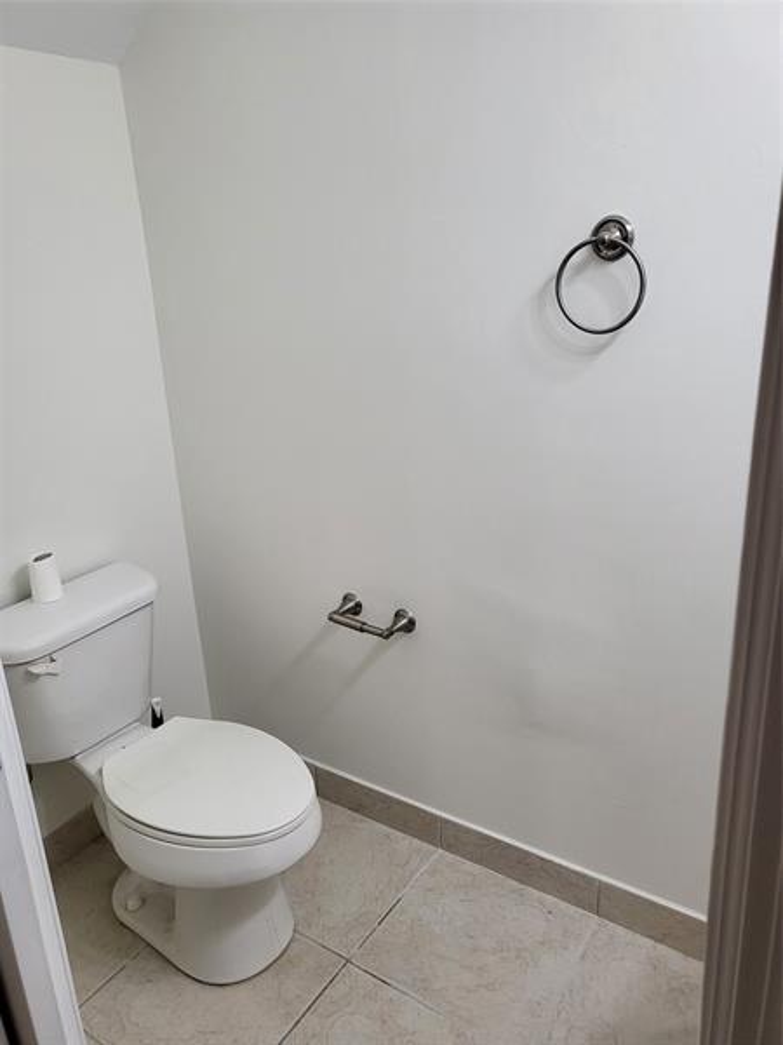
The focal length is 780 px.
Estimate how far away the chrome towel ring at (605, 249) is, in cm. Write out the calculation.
Opposite edges: (607, 215), (607, 337)
Physical size ≈ 20.5 cm
Size in the image = 337 - 215 = 122 px
Depth = focal length · physical size / size in the image = 780 · 20.5 / 122 = 131.1 cm
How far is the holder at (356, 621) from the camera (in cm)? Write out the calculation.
Opposite edges: (336, 606), (415, 630)
Physical size ≈ 19.4 cm
Size in the image = √((415 - 336)² + (630 - 606)²) = 83 px
Depth = focal length · physical size / size in the image = 780 · 19.4 / 83 = 182.3 cm
